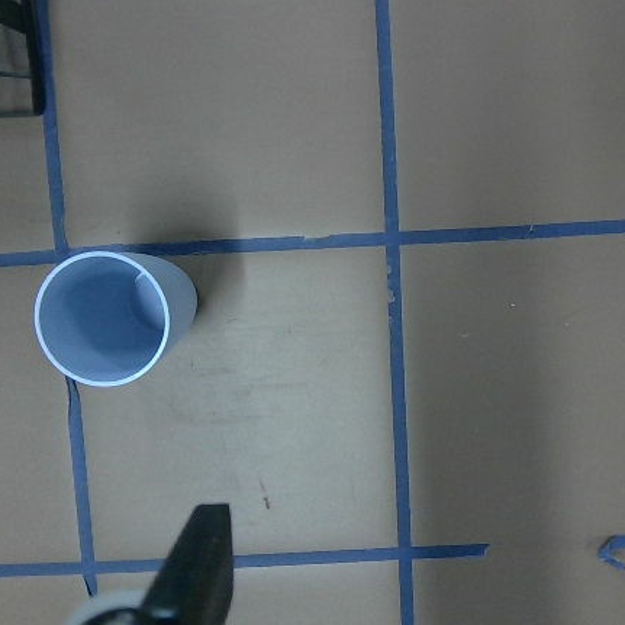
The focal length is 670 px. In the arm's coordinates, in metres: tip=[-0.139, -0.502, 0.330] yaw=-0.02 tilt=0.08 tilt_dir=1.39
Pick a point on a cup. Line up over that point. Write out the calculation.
Cup: at (112, 312)
Going straight down, the gripper lands at: (395, 340)
Offset right in the image: about -0.200 m
Offset up in the image: about 0.027 m
Image right, in the arm's axes = (cos(yaw), sin(yaw)) = (cos(-0.02), sin(-0.02)) = (1.000, -0.020)
Image up, in the arm's axes = (-sin(yaw), cos(yaw)) = (0.020, 1.000)
Move = offset right * image right + offset up * image up = -0.200 * (1.000, -0.020) + 0.027 * (0.020, 1.000) = (-0.199, 0.031) m
Target = tip + move = (-0.139, -0.502) + (-0.199, 0.031) = (-0.338, -0.471) m
Distance to move = sqrt((-0.199)^2 + 0.031^2) = 0.201 m
Already lined up (within 0.02 m)? 0.201 >= 0.02, so no
